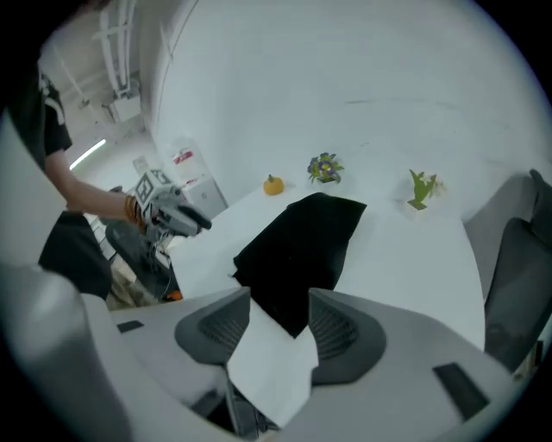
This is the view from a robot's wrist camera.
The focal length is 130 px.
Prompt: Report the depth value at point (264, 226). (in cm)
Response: 42.8 centimeters

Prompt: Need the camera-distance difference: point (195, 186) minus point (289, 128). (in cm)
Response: 64.2 centimeters

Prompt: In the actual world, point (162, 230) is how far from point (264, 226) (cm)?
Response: 28.7 centimeters

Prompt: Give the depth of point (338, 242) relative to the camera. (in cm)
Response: 26.3 centimeters

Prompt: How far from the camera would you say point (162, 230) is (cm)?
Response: 22.3 centimeters

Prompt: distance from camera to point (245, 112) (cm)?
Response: 53.1 centimeters

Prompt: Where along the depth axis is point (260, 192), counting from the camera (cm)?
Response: 67.4 centimeters

